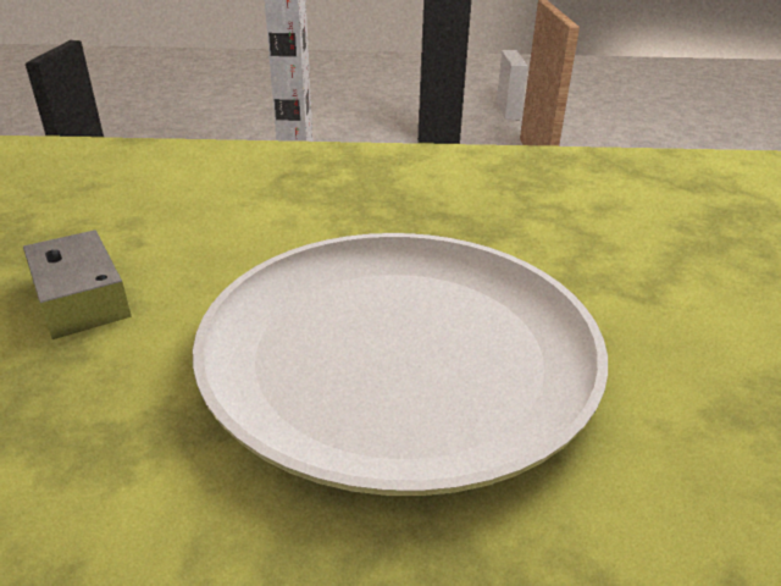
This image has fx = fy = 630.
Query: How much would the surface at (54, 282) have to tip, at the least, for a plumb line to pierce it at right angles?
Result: 0 degrees
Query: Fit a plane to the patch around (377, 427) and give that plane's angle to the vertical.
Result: 90 degrees
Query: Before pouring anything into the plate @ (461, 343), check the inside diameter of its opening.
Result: 0.189 metres
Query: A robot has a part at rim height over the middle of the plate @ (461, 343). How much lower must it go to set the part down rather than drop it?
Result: 0.014 metres
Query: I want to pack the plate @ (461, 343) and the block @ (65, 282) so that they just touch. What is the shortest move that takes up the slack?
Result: 0.049 metres
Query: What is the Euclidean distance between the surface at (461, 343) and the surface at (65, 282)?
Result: 0.209 metres
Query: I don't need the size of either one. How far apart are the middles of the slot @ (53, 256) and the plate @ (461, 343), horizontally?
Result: 0.199 metres
